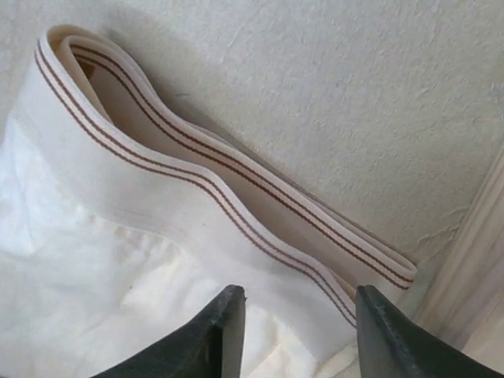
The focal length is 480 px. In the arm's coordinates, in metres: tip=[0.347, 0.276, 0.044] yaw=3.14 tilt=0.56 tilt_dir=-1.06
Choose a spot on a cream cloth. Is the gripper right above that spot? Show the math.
Cream cloth: at (129, 216)
Where the gripper would land: (315, 272)
Error right in the picture ~ -0.064 m
Error up in the picture ~ 0.018 m
Picture right, in the arm's axes = (cos(yaw), sin(yaw)) = (cos(3.14), sin(3.14)) = (-1.000, 0.002)
Picture up, in the arm's axes = (-sin(yaw), cos(yaw)) = (-0.002, -1.000)
Move = error right * picture right + error up * picture up = -0.064 * (-1.000, 0.002) + 0.018 * (-0.002, -1.000) = (0.064, -0.018) m
Goal = tip + move = (0.347, 0.276) + (0.064, -0.018) = (0.411, 0.258) m
Length of the move = sqrt(0.064**2 + (-0.018)**2) = 0.066 m
Lined up (within 0.02 m)? 0.066 >= 0.02, so no
